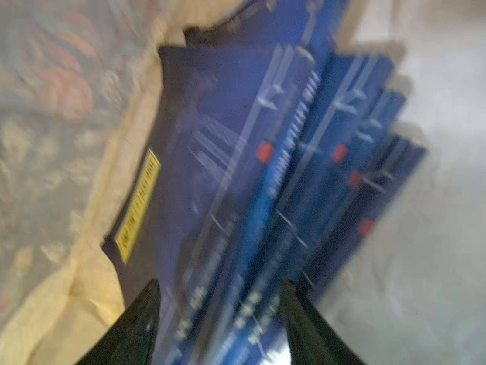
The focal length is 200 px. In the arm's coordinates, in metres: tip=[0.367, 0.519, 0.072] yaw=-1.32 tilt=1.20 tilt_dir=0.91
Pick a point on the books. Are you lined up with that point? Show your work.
Books: at (214, 132)
Where the gripper would land if lowered straight down: (223, 295)
Gap right in the picture ≈ 0.013 m (as if seen from straight overhead; perspective puts the point's pixel left of the landing spot)
Gap up in the picture ≈ 0.070 m
Picture right, in the arm's axes = (cos(yaw), sin(yaw)) = (cos(-1.32), sin(-1.32)) = (0.248, -0.969)
Picture up, in the arm's axes = (-sin(yaw), cos(yaw)) = (0.969, 0.248)
Move = gap right × picture right + gap up × picture up = 0.013 × (0.248, -0.969) + 0.070 × (0.969, 0.248) = (0.071, 0.005) m
Target = tip + move = (0.367, 0.519) + (0.071, 0.005) = (0.438, 0.524) m
Distance to move = √(0.071² + 0.005²) = 0.071 m
Lined up (within 0.02 m)? 0.071 ≥ 0.02, so no
